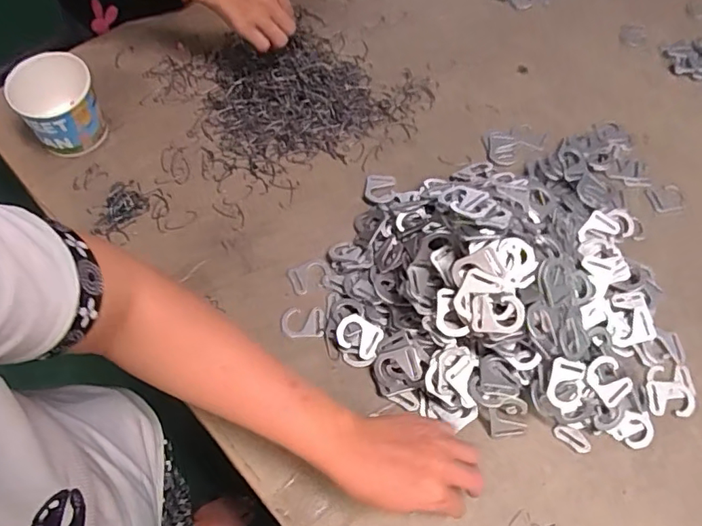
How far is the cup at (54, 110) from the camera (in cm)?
62.4
